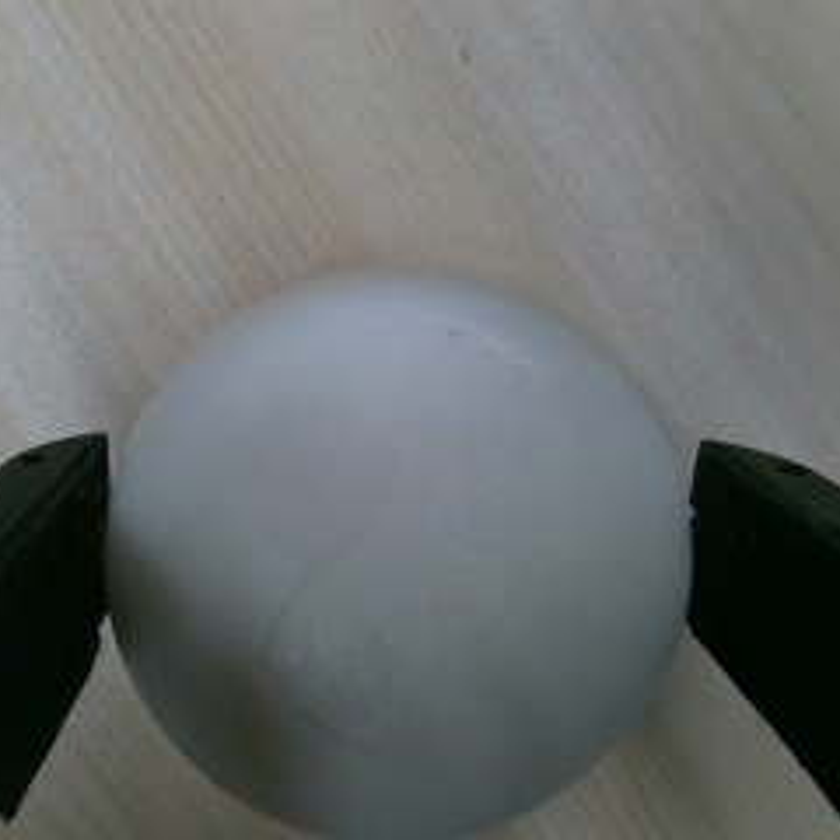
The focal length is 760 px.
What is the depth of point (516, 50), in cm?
10.4
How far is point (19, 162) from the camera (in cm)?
10.7
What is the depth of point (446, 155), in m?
0.107
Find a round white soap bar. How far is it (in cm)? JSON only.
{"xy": [397, 551], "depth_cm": 6.7}
